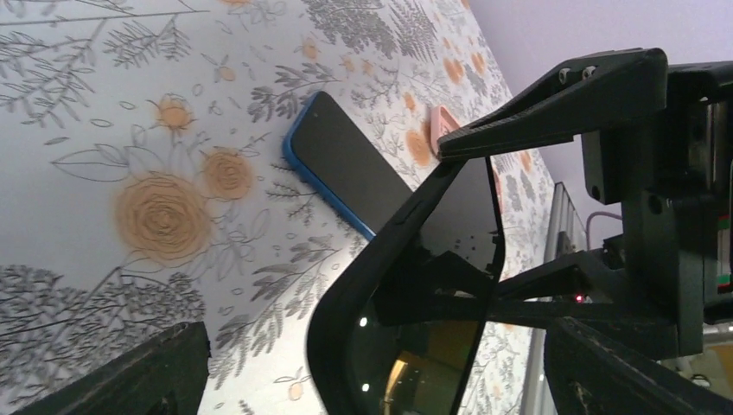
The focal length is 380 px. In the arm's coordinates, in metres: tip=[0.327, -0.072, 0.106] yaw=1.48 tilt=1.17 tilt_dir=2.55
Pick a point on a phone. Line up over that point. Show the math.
Phone: at (332, 155)
Where the gripper would land: (196, 368)
Gap right in the image ~ 0.060 m
Gap up in the image ~ 0.136 m
Image right, in the arm's axes = (cos(yaw), sin(yaw)) = (cos(1.48), sin(1.48)) = (0.091, 0.996)
Image up, in the arm's axes = (-sin(yaw), cos(yaw)) = (-0.996, 0.091)
Move = gap right * image right + gap up * image up = 0.060 * (0.091, 0.996) + 0.136 * (-0.996, 0.091) = (-0.130, 0.072) m
Goal = tip + move = (0.327, -0.072) + (-0.130, 0.072) = (0.197, 0.000) m
Length of the move = sqrt((-0.130)**2 + 0.072**2) = 0.149 m
Lined up already (within 0.02 m)? 0.149 >= 0.02, so no
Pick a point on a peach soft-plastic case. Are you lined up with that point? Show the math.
Peach soft-plastic case: at (443, 123)
Where the gripper would land: (196, 368)
Gap right in the image ~ 0.235 m
Gap up in the image ~ 0.282 m
Image right, in the arm's axes = (cos(yaw), sin(yaw)) = (cos(1.48), sin(1.48)) = (0.091, 0.996)
Image up, in the arm's axes = (-sin(yaw), cos(yaw)) = (-0.996, 0.091)
Move = gap right * image right + gap up * image up = 0.235 * (0.091, 0.996) + 0.282 * (-0.996, 0.091) = (-0.259, 0.260) m
Goal = tip + move = (0.327, -0.072) + (-0.259, 0.260) = (0.068, 0.188) m
Length of the move = sqrt((-0.259)**2 + 0.260**2) = 0.367 m
Lined up (within 0.02 m)? 0.367 >= 0.02, so no
